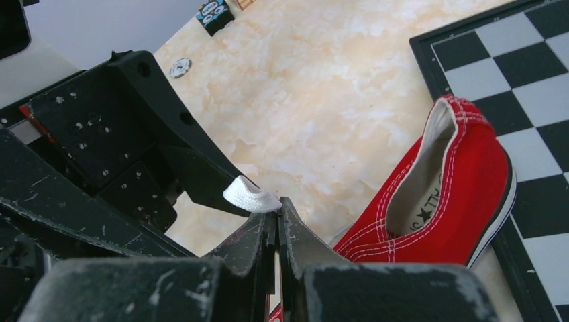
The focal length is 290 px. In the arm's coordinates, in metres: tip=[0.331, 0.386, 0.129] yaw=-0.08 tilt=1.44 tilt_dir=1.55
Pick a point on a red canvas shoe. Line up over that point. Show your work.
Red canvas shoe: at (431, 219)
Spot straight below the gripper: (331, 255)
Offset right in the picture ≈ 0.073 m
Offset up in the picture ≈ -0.006 m (measured parallel to the ground, though from here the point appears above the landing spot)
Picture right, in the arm's axes = (cos(yaw), sin(yaw)) = (cos(-0.08), sin(-0.08)) = (0.997, -0.080)
Picture up, in the arm's axes = (-sin(yaw), cos(yaw)) = (0.080, 0.997)
Move = offset right × picture right + offset up × picture up = 0.073 × (0.997, -0.080) + (-0.006) × (0.080, 0.997) = (0.072, -0.012) m
Goal = tip + move = (0.331, 0.386) + (0.072, -0.012) = (0.403, 0.374) m
Length of the move = √(0.072² + (-0.012)²) = 0.073 m
Lined up before the move (within 0.02 m)? 0.073 ≥ 0.02, so no
